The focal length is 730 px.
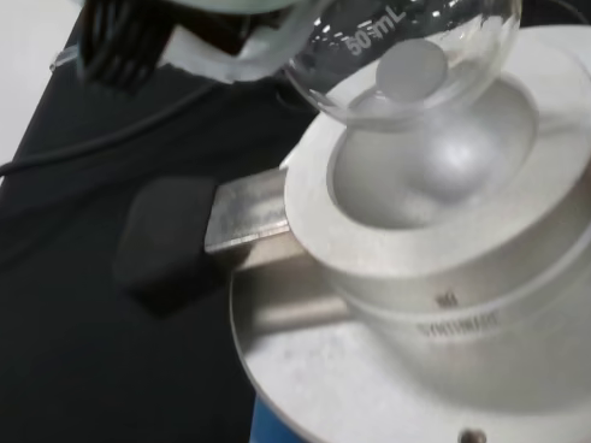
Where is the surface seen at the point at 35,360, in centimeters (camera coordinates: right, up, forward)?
(-14.1, -7.5, 39.4)

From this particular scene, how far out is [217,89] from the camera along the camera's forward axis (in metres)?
0.48

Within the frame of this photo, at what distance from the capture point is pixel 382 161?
18.9 centimetres

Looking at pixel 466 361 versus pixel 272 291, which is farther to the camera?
pixel 272 291

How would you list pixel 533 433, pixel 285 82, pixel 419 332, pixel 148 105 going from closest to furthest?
pixel 533 433 → pixel 419 332 → pixel 285 82 → pixel 148 105

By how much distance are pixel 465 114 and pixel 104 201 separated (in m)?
0.32

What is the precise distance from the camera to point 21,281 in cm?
44.9

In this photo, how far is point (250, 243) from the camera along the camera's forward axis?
200 mm

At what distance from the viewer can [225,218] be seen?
0.679ft

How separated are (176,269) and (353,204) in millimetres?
54

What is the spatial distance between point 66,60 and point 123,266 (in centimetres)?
46.6

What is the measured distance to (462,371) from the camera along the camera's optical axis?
0.17 meters

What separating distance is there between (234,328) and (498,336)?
7.6 centimetres

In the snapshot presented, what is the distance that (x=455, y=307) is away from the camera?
0.545ft

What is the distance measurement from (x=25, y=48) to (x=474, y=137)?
2948 mm

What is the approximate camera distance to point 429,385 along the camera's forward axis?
0.17 metres

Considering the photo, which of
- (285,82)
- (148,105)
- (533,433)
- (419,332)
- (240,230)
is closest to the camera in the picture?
(533,433)

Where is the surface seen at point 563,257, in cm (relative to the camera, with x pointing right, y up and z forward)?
(5.8, -0.8, 16.3)

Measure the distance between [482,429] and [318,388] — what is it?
43mm

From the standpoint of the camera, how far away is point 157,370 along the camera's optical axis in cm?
34.6

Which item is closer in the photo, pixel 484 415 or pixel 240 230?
pixel 484 415

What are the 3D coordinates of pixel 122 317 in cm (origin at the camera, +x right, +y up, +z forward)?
(-9.1, -5.0, 38.2)
